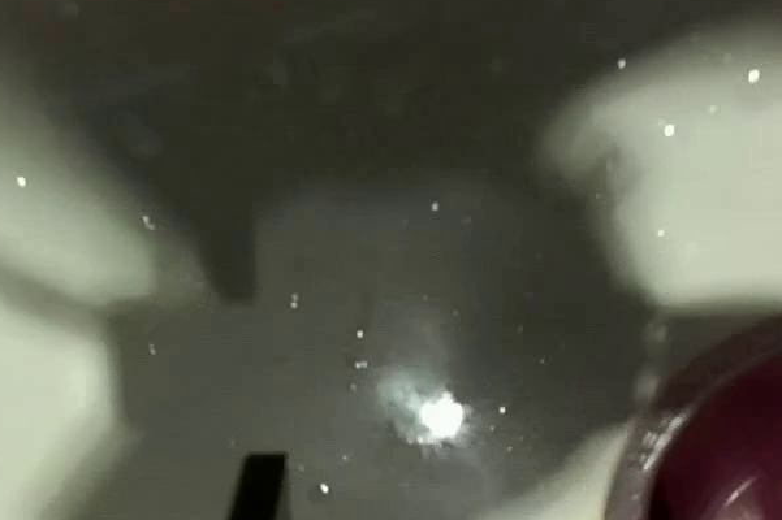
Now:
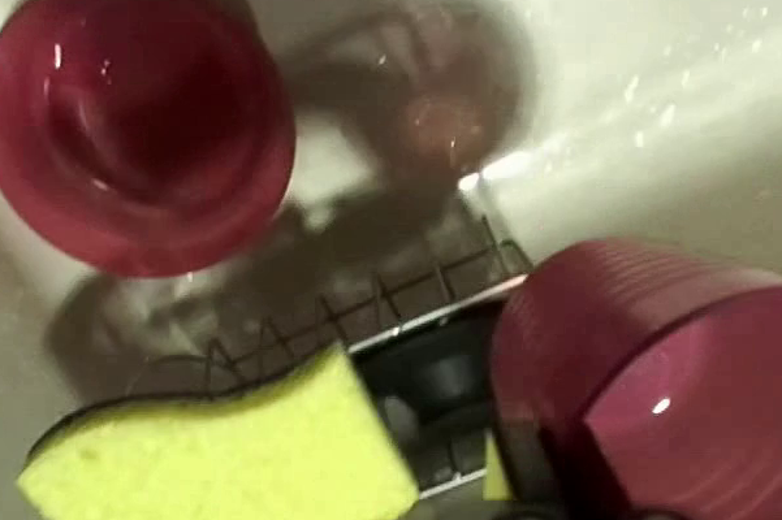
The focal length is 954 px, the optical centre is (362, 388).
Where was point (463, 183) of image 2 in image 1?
out of view
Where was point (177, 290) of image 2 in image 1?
out of view
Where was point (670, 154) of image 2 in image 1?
out of view
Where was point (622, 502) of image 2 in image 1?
on the gripper
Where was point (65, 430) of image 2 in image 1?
out of view
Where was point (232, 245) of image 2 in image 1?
out of view
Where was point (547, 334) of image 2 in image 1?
moved
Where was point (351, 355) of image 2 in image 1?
out of view
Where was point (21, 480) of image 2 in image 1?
out of view
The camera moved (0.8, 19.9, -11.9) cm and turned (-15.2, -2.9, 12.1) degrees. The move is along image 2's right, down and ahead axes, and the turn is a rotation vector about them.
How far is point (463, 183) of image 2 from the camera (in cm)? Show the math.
Same point in image 1: out of view, so can't triangulate
Estimated depth ≈ 43.6 cm
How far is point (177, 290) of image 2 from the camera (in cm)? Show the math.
Same point in image 1: out of view, so can't triangulate
Estimated depth ≈ 45.2 cm
